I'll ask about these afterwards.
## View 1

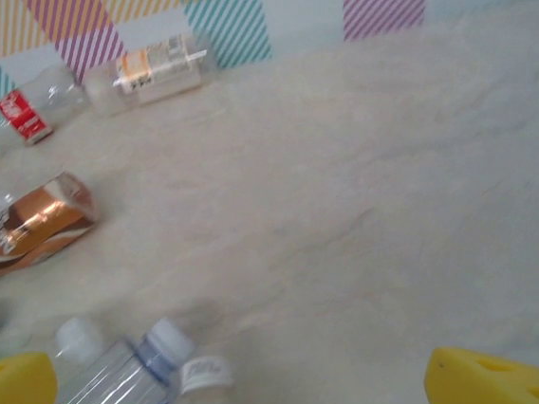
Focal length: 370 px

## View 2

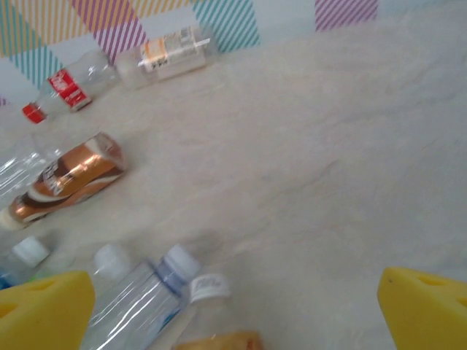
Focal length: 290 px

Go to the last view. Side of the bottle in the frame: left.
